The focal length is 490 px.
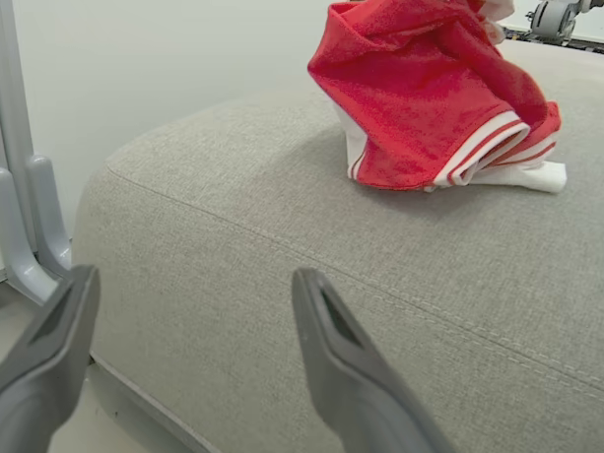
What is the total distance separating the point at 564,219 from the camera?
375 mm

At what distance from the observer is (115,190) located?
0.421 m

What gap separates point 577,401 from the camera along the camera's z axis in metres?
0.279

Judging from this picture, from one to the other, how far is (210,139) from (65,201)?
40.1 centimetres

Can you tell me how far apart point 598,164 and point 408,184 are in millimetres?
211

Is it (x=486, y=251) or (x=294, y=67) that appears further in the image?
(x=294, y=67)

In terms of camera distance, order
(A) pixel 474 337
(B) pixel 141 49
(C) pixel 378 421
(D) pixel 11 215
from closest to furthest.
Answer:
(C) pixel 378 421 < (A) pixel 474 337 < (D) pixel 11 215 < (B) pixel 141 49

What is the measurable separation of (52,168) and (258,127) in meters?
0.393

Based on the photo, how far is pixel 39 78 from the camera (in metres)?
0.616

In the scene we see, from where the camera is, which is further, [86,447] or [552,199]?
[86,447]

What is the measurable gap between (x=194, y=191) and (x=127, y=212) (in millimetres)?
68

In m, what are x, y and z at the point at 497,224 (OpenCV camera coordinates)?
(0.126, -0.001, 0.360)

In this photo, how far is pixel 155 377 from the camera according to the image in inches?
16.95

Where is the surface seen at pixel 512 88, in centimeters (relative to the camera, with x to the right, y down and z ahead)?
(13.7, -9.2, 36.6)

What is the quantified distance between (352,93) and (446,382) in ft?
0.668

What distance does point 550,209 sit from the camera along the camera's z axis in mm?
384

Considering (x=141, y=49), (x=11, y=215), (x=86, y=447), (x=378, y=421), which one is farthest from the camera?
(x=141, y=49)

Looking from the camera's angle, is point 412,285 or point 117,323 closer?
point 412,285

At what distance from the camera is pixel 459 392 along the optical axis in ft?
0.962

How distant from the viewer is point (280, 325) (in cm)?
33.7

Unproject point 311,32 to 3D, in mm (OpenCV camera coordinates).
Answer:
(20, -471, 1238)

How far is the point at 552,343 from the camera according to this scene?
295 millimetres

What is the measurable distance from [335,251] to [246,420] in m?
0.155
